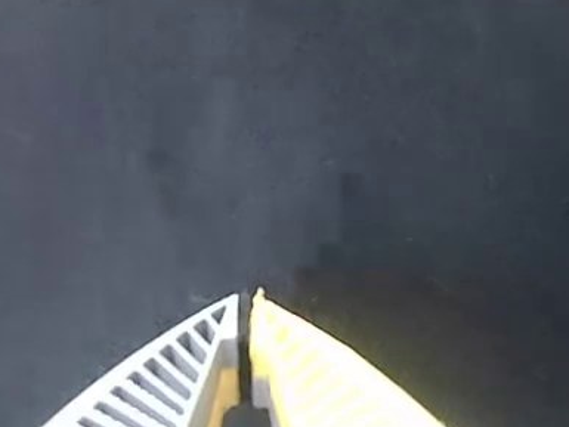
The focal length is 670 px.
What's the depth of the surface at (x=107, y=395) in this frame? Roughly 3.9 in from the viewpoint.
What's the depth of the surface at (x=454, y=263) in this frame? Roughly 5.7 in from the viewpoint.
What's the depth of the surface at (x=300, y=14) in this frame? Roughly 6.0 in from the viewpoint.
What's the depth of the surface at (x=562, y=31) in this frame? Roughly 5.8 in from the viewpoint.
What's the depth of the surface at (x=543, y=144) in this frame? Roughly 5.8 in from the viewpoint.
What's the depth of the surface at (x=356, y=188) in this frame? Roughly 5.8 in from the viewpoint.
